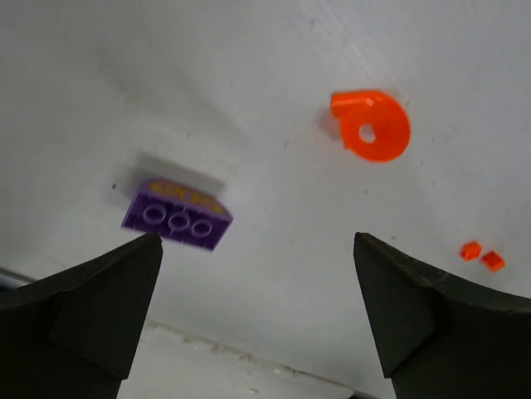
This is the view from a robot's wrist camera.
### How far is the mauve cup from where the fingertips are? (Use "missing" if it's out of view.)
missing

